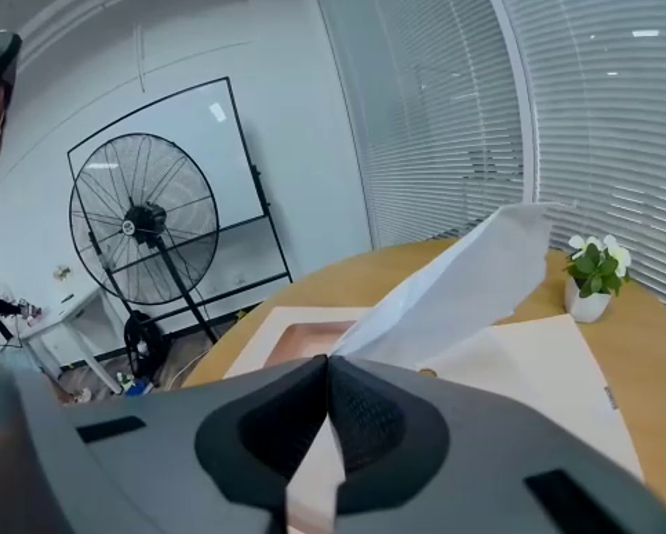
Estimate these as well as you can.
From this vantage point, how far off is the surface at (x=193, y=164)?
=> about 0.81 meters
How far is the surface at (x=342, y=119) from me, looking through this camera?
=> about 1.36 meters
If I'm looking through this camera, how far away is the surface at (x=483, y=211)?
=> about 0.70 meters
